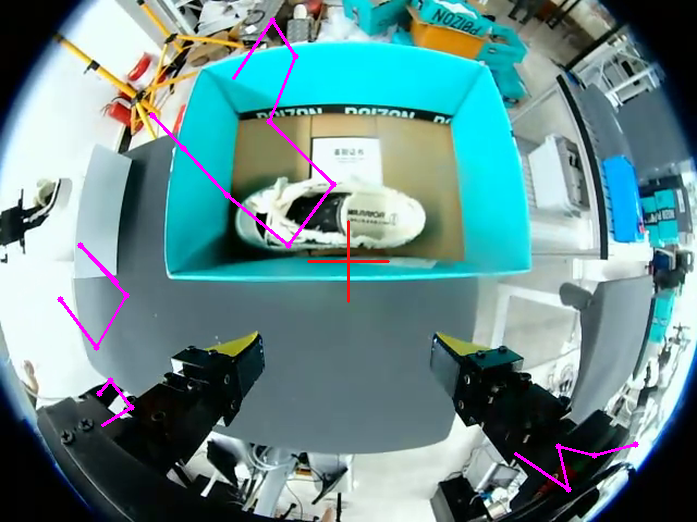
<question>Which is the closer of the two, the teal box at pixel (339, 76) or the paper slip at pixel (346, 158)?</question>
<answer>The teal box</answer>
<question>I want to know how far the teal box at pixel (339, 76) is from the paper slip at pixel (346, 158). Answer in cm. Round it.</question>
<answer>~13 centimeters</answer>
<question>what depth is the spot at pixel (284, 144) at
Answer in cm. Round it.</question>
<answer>~34 centimeters</answer>
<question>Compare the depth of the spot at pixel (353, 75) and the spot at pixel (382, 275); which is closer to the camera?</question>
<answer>The spot at pixel (382, 275)</answer>
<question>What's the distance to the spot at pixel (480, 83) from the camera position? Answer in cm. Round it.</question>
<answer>~22 centimeters</answer>
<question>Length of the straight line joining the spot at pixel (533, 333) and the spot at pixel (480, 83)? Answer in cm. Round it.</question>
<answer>~62 centimeters</answer>
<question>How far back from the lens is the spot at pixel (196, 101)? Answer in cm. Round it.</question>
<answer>~20 centimeters</answer>
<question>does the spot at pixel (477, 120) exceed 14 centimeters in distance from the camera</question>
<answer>Yes</answer>
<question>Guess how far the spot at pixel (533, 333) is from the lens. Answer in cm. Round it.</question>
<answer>~47 centimeters</answer>
